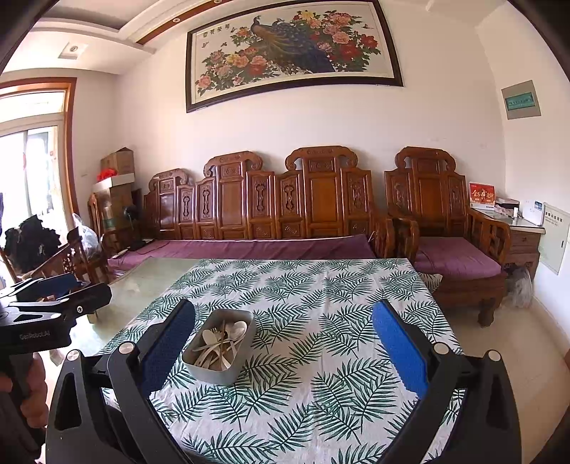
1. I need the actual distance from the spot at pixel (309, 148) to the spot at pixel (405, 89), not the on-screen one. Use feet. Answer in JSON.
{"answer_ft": 3.0}
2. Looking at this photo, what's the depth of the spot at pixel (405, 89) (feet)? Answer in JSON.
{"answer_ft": 3.8}
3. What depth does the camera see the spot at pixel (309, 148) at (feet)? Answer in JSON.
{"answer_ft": 4.8}
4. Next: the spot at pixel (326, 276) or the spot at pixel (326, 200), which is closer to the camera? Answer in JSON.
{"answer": "spot at pixel (326, 276)"}
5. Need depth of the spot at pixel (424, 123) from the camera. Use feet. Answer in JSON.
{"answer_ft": 4.0}
